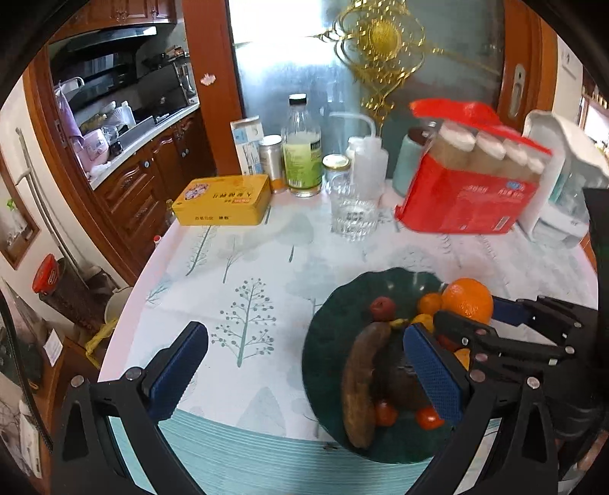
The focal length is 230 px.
The point at (471, 97) or the point at (453, 138): which one is farther away from the camera?
the point at (471, 97)
farther from camera: the point at (160, 285) or the point at (131, 274)?
the point at (131, 274)
The point at (477, 364) and the point at (154, 115): how much farther off is the second one? In millimetres, please.
1109 millimeters
Camera-to-point at (357, 348) range? In millimetres, please.
227 millimeters
